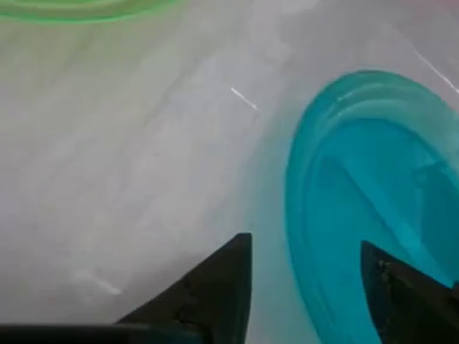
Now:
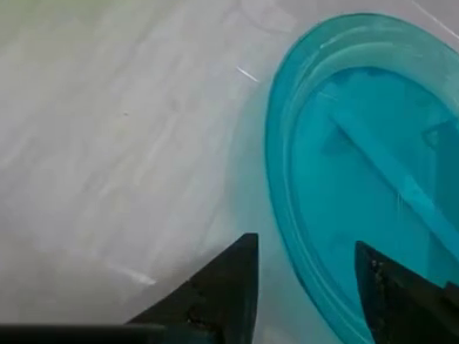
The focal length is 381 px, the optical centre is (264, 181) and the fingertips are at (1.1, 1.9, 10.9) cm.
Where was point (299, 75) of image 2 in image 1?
[319, 124]
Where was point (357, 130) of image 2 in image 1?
[360, 175]
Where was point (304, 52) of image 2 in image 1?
[326, 103]
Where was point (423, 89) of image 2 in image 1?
[417, 137]
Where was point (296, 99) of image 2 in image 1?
[314, 143]
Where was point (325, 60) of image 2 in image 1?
[342, 111]
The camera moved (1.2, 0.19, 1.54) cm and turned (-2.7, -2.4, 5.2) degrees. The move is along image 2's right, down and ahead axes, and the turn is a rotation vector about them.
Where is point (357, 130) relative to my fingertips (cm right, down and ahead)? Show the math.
Same point in image 1: (360, 175)
Lens distortion: small
Without the rotation = (360, 175) rotated by (2.7, 2.4, -5.2) degrees = (376, 147)
Disparity in x = 376 - 357 = 19 px
Pixels from centre = 376 - 264 = 112 px
Depth = (focal length * move right - pixels from centre * move ahead) / disparity = (381 * 1.2 - 112 * 1.54) / 19 = (457.2 - 172.48) / 19 = 284.72 / 19 = 15.0 cm
Right of the camera = (x - centre x) * depth / focal length = (357 - 264) * 15.0 / 381 = 3.7 cm
Down from the camera = (y - centre y) * depth / focal length = (130 - 181) * 15.0 / 381 = -2.0 cm
From the fingertips = (right, down, depth) - fingertips = (3.7, -2.0, 15.0) - (1.1, 1.9, 10.9) = (2.6, -3.9, 4.1) cm
Between the fingers? no
